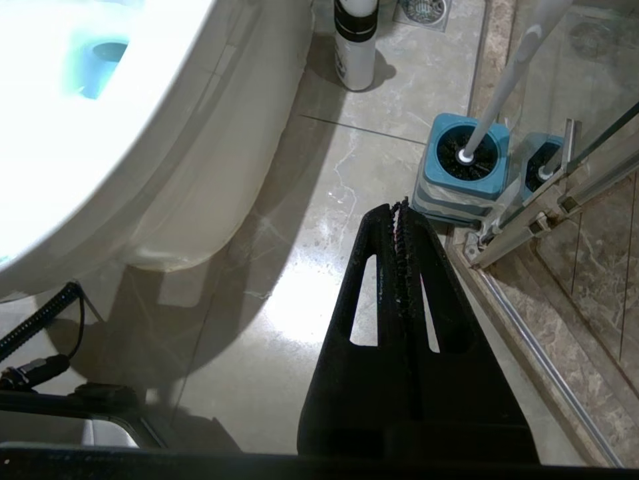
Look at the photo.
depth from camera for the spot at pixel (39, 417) Maybe 41.3 centimeters.
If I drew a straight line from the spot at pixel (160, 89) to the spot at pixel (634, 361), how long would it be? My estimate is 70.3 centimeters.
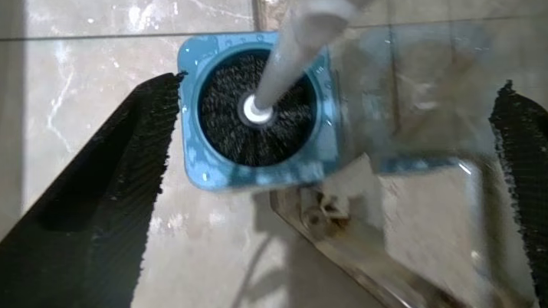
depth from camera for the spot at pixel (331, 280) Maybe 50.6 centimeters.
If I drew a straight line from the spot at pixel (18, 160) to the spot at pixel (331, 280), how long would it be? My estimate is 32.2 centimeters.
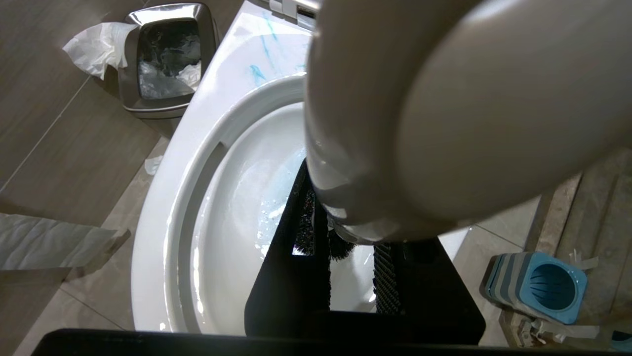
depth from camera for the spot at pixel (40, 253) Maybe 57.6 centimeters.
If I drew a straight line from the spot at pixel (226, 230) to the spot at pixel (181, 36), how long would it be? My estimate is 42.0 centimeters.
